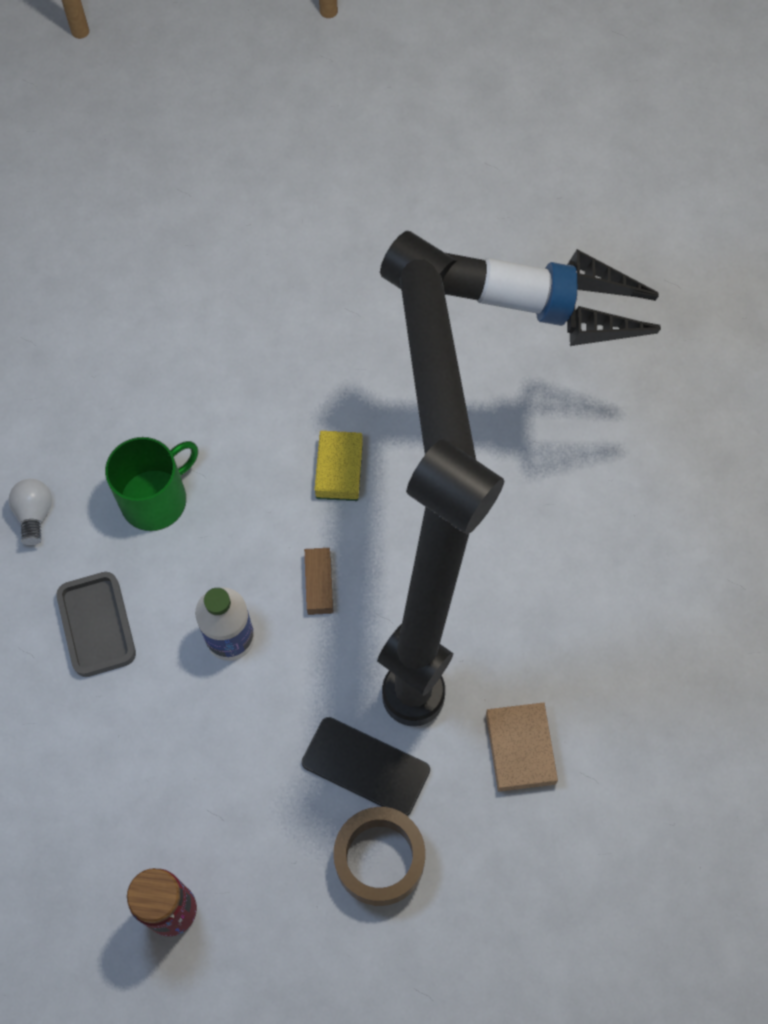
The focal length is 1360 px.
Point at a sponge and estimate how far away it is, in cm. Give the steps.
Pixel: (338, 465)
Endpoints: (336, 499), (341, 431)
Size in pixels = √((341 − 336)² + (499 − 431)²) = 68 px
Real size ≈ 9.1 cm
Distance from the camera = focal length × real size / size in pixels = 1360 × 9.1 / 68 = 182.0 cm
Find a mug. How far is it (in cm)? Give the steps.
Pixel: (147, 477)
Endpoints: (144, 530), (153, 438)
Size in pixels = √((153 − 144)² + (530 − 438)²) = 92 px
Real size ≈ 12.1 cm
Distance from the camera = focal length × real size / size in pixels = 1360 × 12.1 / 92 = 178.9 cm
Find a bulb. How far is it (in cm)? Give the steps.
Pixel: (30, 508)
Endpoints: (30, 479), (30, 544)
Size in pixels = 544 − 479 = 65 px
Real size ≈ 8.3 cm
Distance from the camera = focal length × real size / size in pixels = 1360 × 8.3 / 65 = 173.7 cm
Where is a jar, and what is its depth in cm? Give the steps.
Pixel: (161, 902)
Endpoints: (142, 923), (180, 882)
Size in pixels = √((180 − 142)² + (923 − 882)²) = 56 px
Real size ≈ 5.6 cm
Distance from the camera = focal length × real size / size in pixels = 1360 × 5.6 / 56 = 136.0 cm
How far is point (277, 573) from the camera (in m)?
1.72
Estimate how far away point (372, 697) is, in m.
1.66
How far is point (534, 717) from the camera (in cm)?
162.0
